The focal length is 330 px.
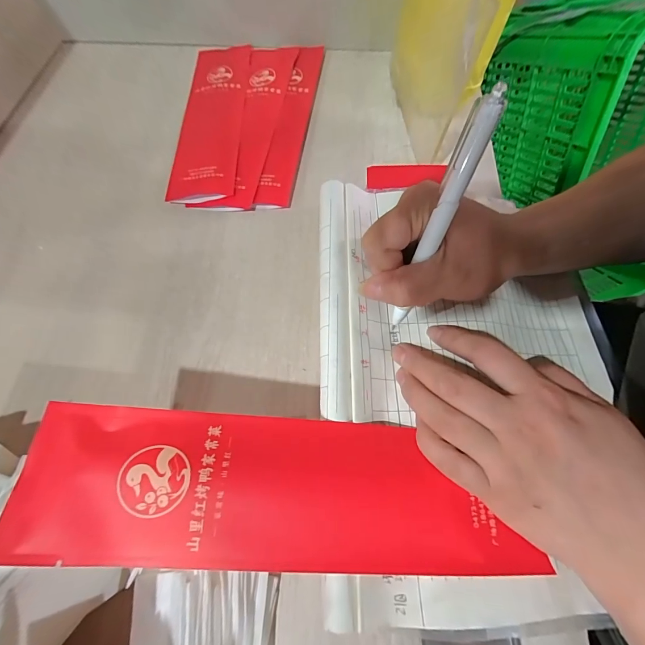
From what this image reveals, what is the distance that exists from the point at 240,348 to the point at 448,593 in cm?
21.7

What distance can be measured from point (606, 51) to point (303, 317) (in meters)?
0.516

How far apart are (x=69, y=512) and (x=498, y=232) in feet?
0.914

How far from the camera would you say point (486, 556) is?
0.584ft

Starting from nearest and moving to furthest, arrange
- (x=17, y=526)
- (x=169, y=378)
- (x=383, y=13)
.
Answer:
(x=17, y=526) < (x=169, y=378) < (x=383, y=13)

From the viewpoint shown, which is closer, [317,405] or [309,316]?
[317,405]

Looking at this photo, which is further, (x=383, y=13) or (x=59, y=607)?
(x=383, y=13)

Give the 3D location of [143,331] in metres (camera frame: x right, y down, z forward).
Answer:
(-0.161, 0.008, 0.298)

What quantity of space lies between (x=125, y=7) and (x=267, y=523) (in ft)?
2.078

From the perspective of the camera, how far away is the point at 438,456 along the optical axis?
0.606 feet

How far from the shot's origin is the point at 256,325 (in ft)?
0.982

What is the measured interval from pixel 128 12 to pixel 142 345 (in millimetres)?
475

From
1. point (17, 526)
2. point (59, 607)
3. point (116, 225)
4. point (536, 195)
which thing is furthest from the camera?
point (536, 195)

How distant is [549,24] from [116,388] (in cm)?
73.9

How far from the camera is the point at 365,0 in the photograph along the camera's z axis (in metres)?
0.412

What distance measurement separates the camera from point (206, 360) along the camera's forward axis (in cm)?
28.5

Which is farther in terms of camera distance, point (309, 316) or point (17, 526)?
point (309, 316)

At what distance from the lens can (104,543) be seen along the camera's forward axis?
6.31 inches

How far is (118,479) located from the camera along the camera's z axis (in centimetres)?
17.1

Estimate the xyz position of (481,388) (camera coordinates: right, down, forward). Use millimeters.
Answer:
(89, 37, 186)

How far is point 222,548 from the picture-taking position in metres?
0.163

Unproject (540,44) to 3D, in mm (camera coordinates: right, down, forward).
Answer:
(326, -415, 494)

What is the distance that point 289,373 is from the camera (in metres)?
0.280
